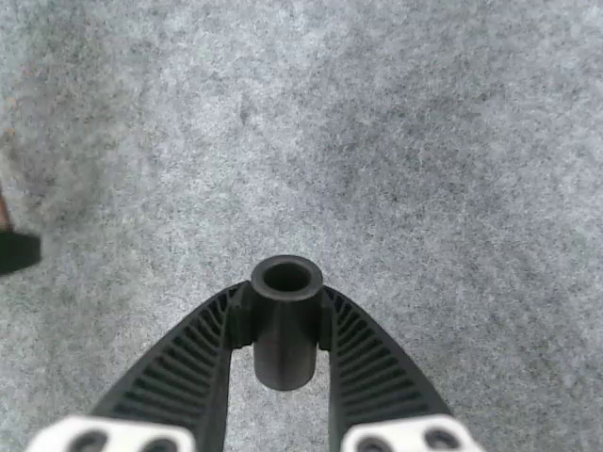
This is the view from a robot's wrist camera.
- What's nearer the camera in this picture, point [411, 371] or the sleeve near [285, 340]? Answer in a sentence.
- When point [411, 371] and the sleeve near [285, 340] are compared by distance to the camera, the closer is point [411, 371].
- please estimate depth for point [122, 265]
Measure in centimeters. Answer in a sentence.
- From the viewpoint of this photo, point [122, 265] is 22.0 cm away.
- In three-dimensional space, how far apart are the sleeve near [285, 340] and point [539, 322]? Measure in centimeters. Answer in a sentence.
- Measured in 3D, the distance from the sleeve near [285, 340] to point [539, 322] is 11.9 cm.
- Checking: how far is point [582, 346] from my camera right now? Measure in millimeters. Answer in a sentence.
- Seen from the camera, point [582, 346] lies at a depth of 176 mm.
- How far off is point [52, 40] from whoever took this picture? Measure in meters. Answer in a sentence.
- The camera sees point [52, 40] at a depth of 0.230 m.
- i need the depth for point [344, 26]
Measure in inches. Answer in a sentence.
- From the viewpoint of this photo, point [344, 26] is 7.7 in away.
